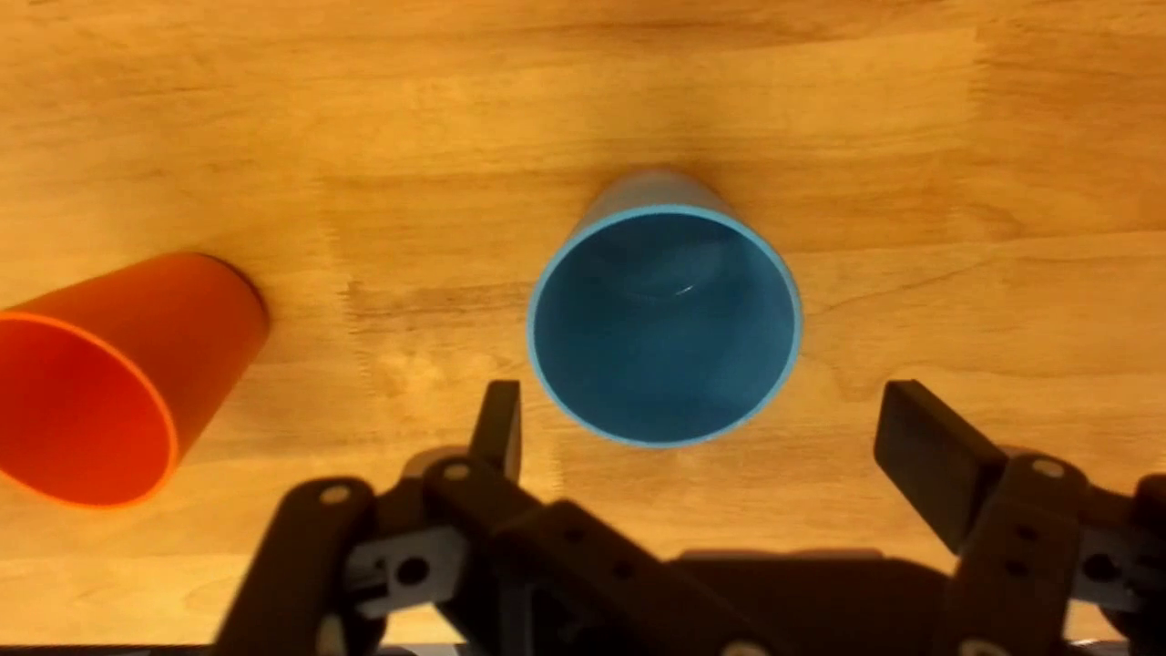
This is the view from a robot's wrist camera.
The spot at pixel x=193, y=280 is 2.5 centimeters above the table.
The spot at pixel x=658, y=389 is 6.5 centimeters above the table.
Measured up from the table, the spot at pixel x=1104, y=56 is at 0.0 centimeters.
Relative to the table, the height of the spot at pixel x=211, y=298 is 2.8 centimeters.
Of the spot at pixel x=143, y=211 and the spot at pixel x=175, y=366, the spot at pixel x=175, y=366 is higher.
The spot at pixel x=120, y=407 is 4.0 centimeters above the table.
